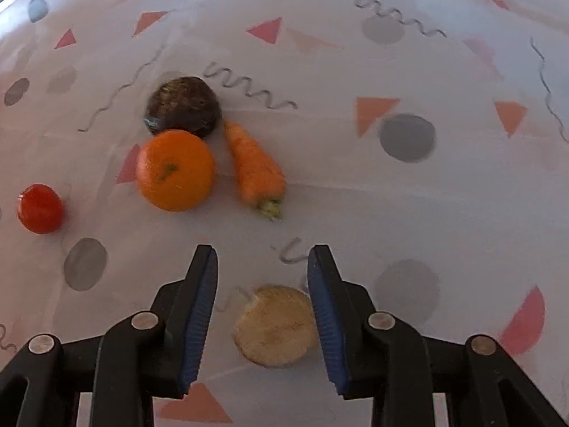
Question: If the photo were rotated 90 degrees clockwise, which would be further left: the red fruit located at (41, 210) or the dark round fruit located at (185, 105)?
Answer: the red fruit

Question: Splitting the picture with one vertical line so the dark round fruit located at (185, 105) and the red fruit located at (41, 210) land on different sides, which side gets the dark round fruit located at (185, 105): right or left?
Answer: right

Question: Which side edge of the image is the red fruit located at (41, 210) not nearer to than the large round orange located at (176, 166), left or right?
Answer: right

